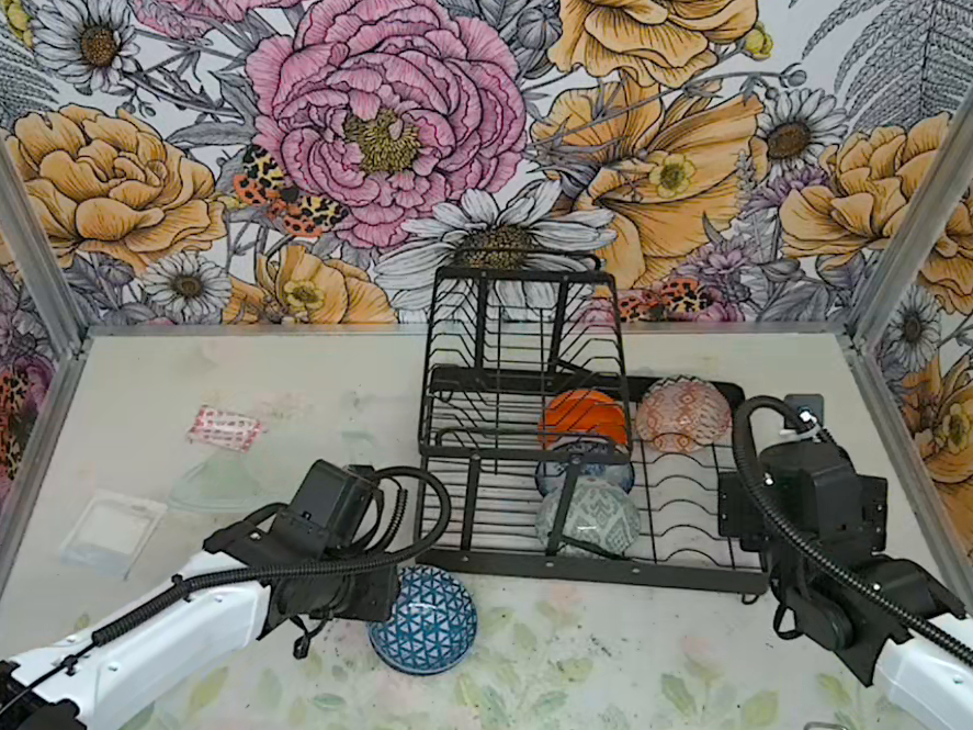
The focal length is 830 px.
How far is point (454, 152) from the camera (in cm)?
105.7
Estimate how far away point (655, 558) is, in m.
0.97
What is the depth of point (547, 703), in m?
0.89
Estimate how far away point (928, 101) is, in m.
1.01
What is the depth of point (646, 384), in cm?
106.6
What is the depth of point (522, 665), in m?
0.92
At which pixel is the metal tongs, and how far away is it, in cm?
(807, 727), 86.8 cm
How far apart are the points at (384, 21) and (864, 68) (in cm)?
56.3
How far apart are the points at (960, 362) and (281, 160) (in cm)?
90.7
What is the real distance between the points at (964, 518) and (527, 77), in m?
0.78
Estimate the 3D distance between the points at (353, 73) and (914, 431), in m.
0.90
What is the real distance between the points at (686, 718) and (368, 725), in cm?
33.5
